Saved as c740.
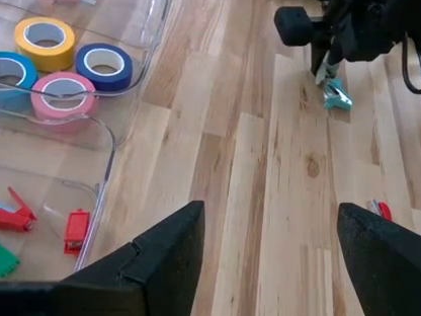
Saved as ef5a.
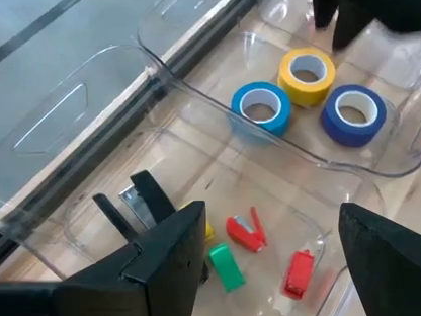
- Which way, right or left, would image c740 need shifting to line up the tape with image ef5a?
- right
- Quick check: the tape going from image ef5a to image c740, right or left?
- left
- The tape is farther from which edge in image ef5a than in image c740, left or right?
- left
